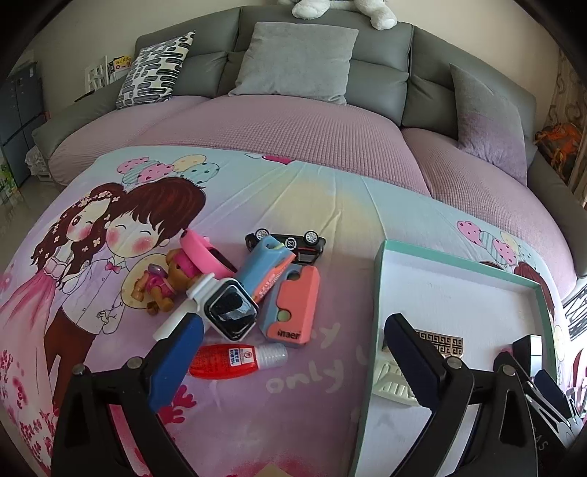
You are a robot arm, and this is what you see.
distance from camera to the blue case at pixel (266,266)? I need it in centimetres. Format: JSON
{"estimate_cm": 16.0}
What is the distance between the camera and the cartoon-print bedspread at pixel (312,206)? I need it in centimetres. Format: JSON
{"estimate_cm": 27.1}
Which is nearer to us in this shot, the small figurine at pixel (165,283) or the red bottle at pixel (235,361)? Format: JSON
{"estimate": "red bottle"}
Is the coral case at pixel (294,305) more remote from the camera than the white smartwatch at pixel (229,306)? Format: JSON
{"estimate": true}
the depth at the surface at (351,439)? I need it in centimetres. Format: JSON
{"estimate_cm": 12.4}
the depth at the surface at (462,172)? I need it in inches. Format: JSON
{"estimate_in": 16.7}
